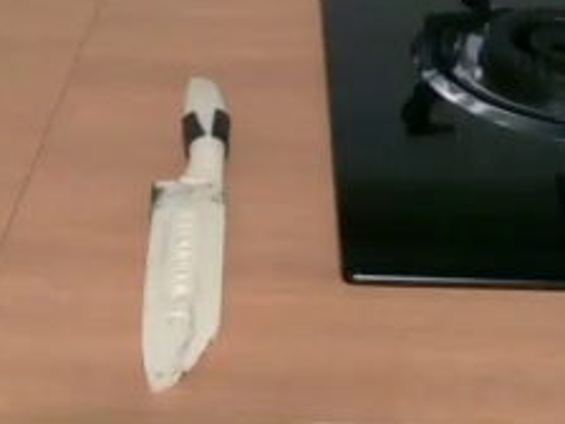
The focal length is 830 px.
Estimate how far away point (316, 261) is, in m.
0.473
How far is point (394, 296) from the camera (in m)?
0.455
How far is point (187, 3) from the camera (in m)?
0.702
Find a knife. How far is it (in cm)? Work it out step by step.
Position in the image: (190, 200)
Edges: (149, 233), (222, 236)
Size in pixels = √((222 - 149)² + (236 - 233)²) = 73 px
Actual size ≈ 4.2 cm
Depth = focal length · actual size / size in pixels = 830 · 4.2 / 73 = 47.8 cm
